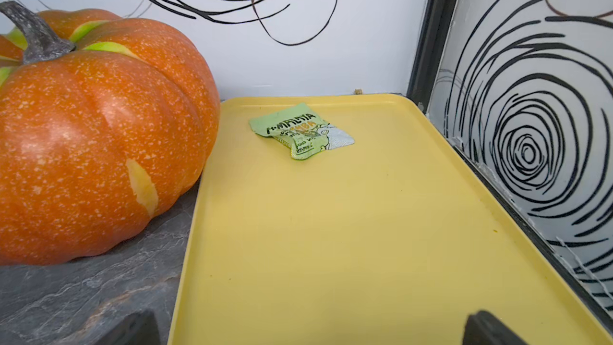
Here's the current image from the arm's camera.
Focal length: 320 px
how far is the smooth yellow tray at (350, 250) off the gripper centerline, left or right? 3.0 cm to the right
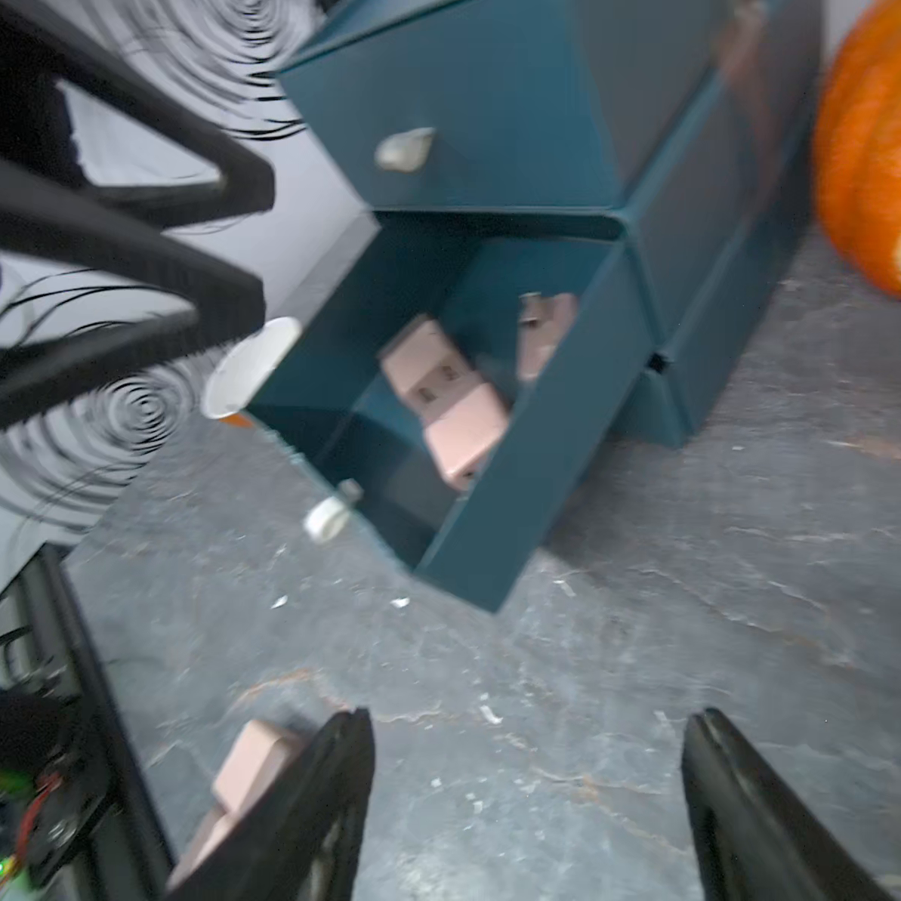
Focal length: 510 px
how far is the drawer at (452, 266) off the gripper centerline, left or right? 5.5 cm to the left
